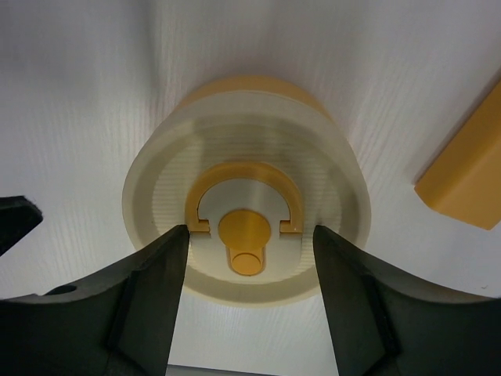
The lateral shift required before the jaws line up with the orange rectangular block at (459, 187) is 0.121 meters right.
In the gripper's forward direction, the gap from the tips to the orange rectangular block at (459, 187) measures 0.033 meters.
